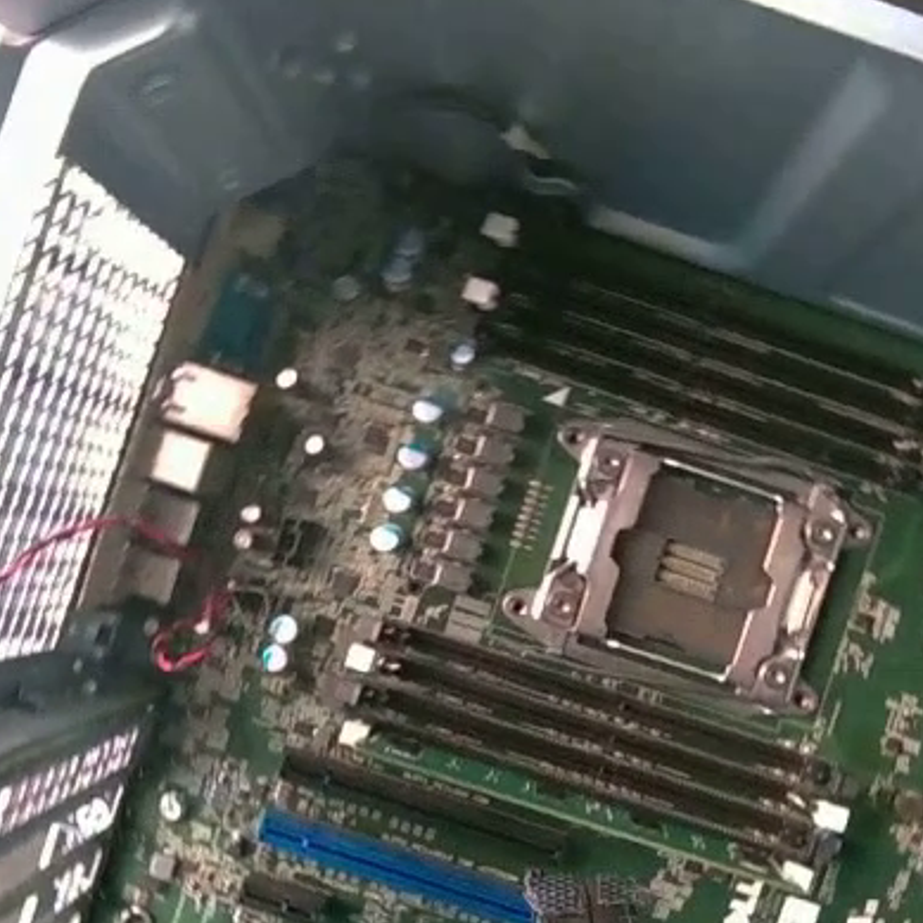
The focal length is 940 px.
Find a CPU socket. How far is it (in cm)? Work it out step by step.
Pixel: (689, 568)
Edges: (560, 529), (819, 607)
Size in pixels = √((819 − 560)² + (607 − 529)²) = 270 px
Physical size ≈ 8.4 cm
Depth = focal length × physical size / size in pixels = 940 × 8.4 / 270 = 29.2 cm
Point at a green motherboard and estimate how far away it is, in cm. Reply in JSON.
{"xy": [444, 727], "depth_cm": 29.2}
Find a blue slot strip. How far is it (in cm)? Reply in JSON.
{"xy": [335, 848], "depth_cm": 28.3}
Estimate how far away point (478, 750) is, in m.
0.29
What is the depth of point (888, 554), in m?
0.30
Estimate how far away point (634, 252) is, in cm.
29.6
